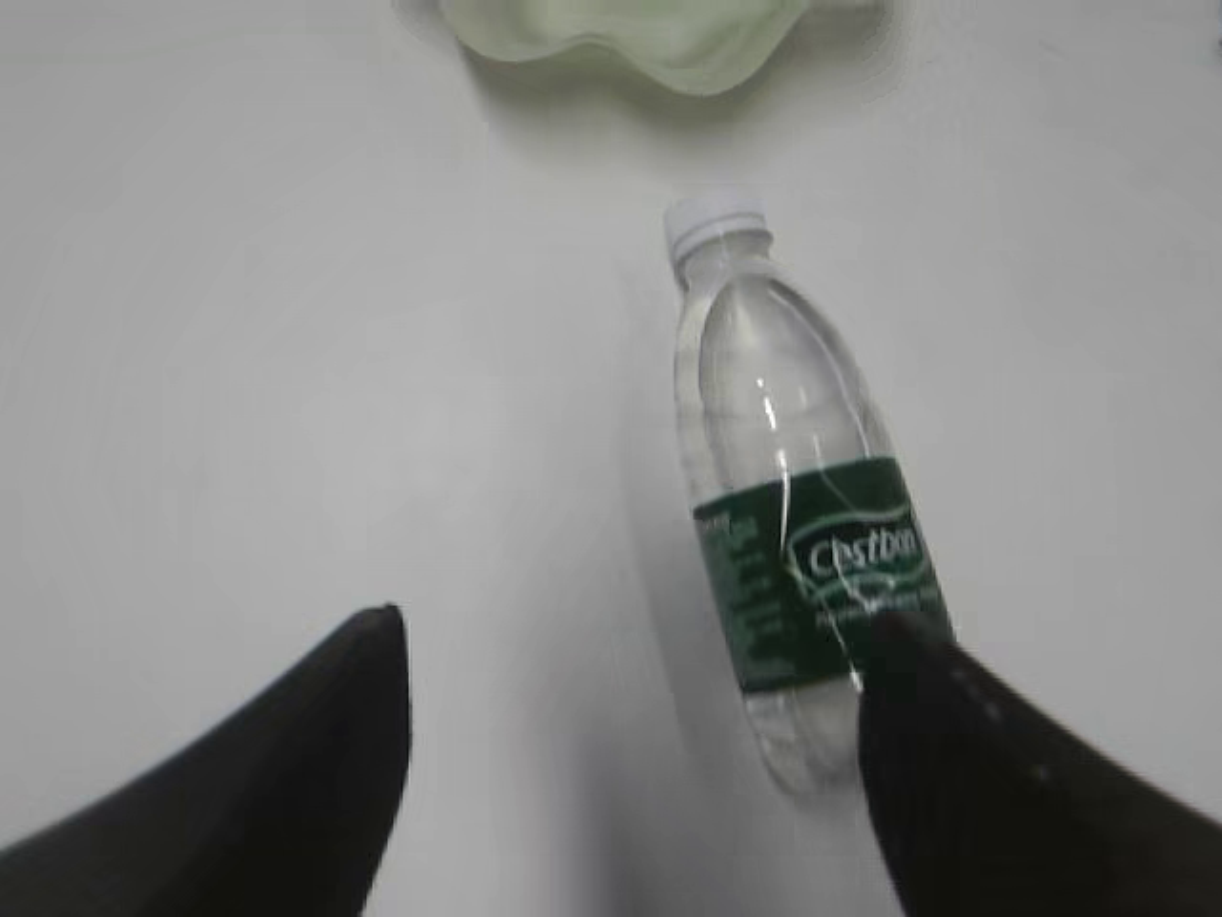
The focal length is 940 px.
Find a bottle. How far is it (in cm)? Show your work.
Pixel: (812, 543)
Endpoints: (694, 514), (892, 457)
Size in the image = √((892 - 694)² + (514 - 457)²) = 206 px
Real size ≈ 5.6 cm
Depth = focal length · real size / size in the image = 940 · 5.6 / 206 = 25.6 cm
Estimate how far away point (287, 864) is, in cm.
8.3
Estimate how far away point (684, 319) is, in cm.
28.1
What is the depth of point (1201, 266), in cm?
31.8
